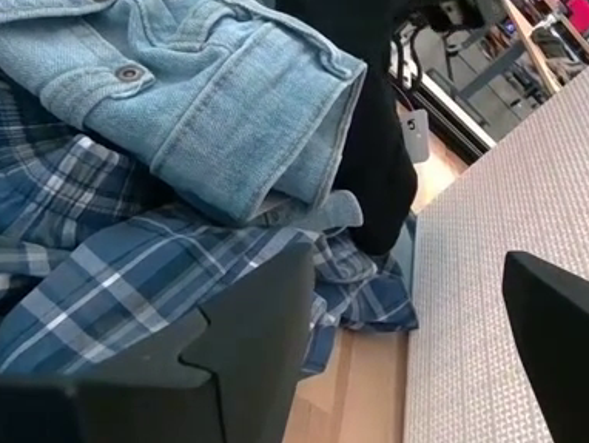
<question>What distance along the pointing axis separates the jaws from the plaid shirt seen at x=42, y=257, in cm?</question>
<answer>Looks like 4.0 centimetres.</answer>
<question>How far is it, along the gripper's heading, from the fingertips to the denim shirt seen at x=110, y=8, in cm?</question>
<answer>9.6 centimetres or so.</answer>
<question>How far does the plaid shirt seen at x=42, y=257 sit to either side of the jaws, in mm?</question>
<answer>It's 108 millimetres left.</answer>
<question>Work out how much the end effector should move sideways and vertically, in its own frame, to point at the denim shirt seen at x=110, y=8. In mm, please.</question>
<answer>Move the gripper 101 millimetres left and 55 millimetres up.</answer>
